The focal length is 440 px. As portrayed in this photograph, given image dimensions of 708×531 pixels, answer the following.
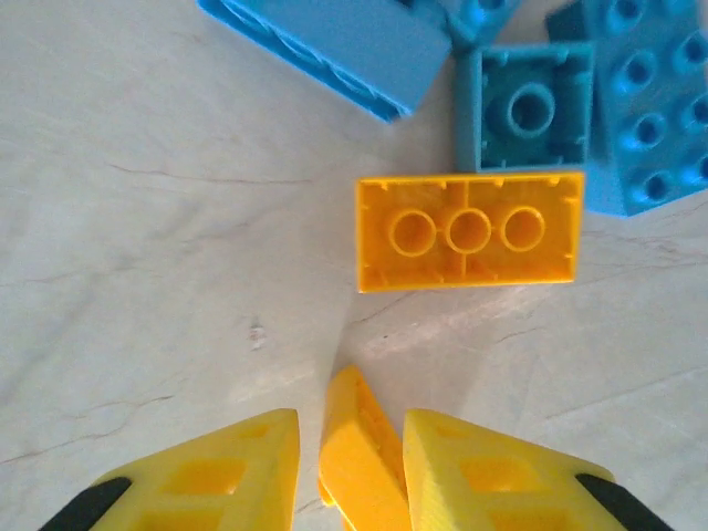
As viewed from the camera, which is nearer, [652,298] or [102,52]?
[102,52]

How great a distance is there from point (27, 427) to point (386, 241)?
0.452ft

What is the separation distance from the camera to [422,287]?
4.94 inches

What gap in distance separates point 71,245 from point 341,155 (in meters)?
0.09

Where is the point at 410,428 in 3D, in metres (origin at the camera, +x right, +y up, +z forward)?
(0.012, -0.031, 0.083)

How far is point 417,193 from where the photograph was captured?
0.12 metres

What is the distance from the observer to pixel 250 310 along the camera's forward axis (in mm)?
144

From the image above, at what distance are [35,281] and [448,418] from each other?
0.431 feet

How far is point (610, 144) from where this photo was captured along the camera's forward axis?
0.398 ft

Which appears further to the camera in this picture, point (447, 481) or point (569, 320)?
point (569, 320)

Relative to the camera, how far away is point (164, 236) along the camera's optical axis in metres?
0.14

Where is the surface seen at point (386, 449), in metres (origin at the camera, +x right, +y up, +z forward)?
(0.012, -0.055, 0.131)

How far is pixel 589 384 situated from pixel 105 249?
0.18 meters

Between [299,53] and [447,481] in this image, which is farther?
[299,53]

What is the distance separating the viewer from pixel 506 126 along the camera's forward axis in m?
0.12

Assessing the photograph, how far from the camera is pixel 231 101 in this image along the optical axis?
0.422ft

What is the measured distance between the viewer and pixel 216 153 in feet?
0.43

